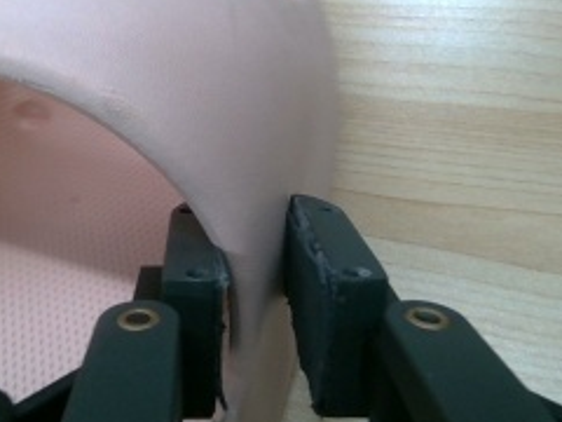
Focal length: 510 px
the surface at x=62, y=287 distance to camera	13.4cm
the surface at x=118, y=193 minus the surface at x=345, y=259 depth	7.0cm
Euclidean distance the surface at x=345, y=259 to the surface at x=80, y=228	9.4cm
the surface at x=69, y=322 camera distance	12.8cm
